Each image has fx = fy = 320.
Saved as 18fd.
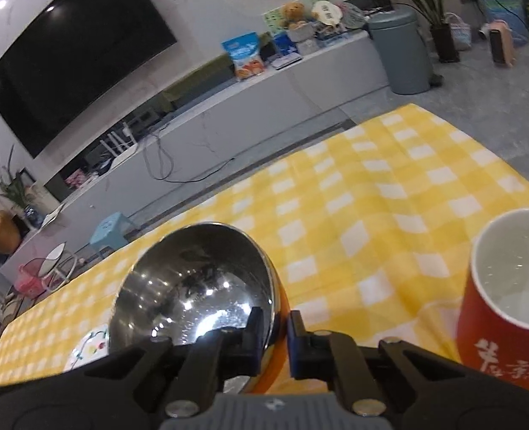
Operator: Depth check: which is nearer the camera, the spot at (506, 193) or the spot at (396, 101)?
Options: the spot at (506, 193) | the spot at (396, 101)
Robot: the spot at (506, 193)
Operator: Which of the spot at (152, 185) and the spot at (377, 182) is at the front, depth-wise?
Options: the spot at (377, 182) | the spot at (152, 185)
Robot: the spot at (377, 182)
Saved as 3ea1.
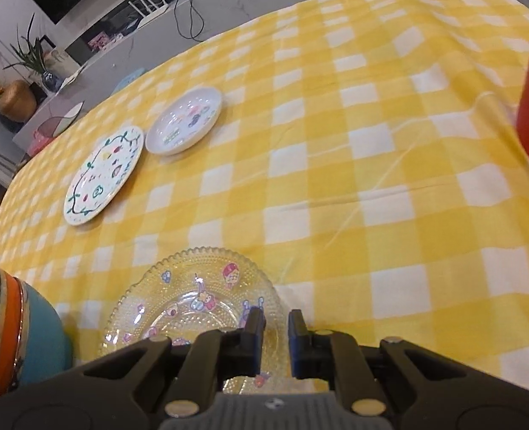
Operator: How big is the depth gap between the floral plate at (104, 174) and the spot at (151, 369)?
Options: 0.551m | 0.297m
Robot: 0.297m
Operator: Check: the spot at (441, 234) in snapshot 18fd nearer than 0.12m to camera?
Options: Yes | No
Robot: No
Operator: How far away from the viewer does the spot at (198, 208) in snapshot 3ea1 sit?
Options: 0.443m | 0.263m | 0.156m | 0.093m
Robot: 0.263m
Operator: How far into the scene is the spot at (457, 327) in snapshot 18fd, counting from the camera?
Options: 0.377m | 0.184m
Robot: 0.184m
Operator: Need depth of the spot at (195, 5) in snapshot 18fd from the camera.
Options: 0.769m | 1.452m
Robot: 1.452m
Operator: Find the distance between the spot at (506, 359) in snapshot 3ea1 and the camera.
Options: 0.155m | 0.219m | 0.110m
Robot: 0.110m
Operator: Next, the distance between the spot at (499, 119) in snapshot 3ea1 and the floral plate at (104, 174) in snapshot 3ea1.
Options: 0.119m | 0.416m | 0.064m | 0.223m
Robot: 0.416m
